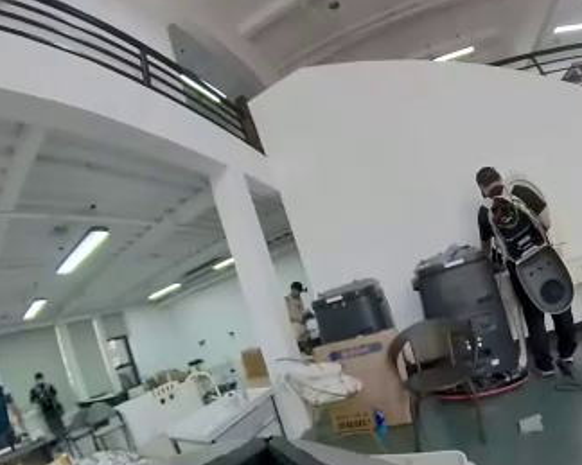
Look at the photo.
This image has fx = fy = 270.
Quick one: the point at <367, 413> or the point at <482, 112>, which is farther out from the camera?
the point at <482, 112>

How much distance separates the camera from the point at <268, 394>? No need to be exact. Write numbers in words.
one hundred sixty-four centimetres

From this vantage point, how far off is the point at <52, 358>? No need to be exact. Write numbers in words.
three hundred fifty-five centimetres

